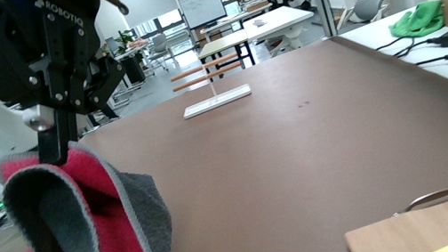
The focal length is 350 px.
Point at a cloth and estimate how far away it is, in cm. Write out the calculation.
Location: (424, 20)
Opposite edges: (397, 21), (442, 16)
Apparent size = √((442 - 397)² + (21 - 16)²) = 45 px
Real size ≈ 13.9 cm
Depth = focal length × real size / apparent size = 350 × 13.9 / 45 = 108.1 cm
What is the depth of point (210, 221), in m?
0.556
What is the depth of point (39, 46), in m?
0.278
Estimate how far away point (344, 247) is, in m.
0.405
